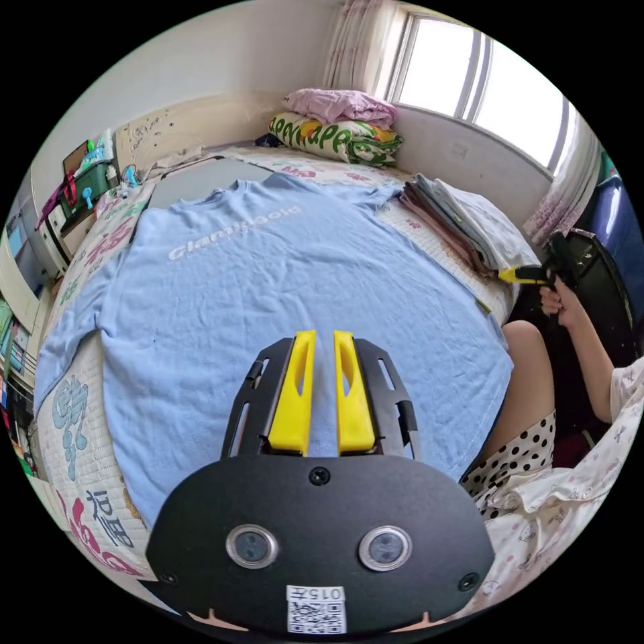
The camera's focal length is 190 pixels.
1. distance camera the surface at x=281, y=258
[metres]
0.42 metres
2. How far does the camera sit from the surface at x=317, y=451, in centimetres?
23 centimetres
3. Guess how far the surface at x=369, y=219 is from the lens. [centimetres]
59 centimetres
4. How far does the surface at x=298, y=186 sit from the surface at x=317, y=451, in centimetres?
87 centimetres
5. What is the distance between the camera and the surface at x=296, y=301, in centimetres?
36 centimetres
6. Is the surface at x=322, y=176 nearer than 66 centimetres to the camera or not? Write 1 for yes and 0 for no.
0
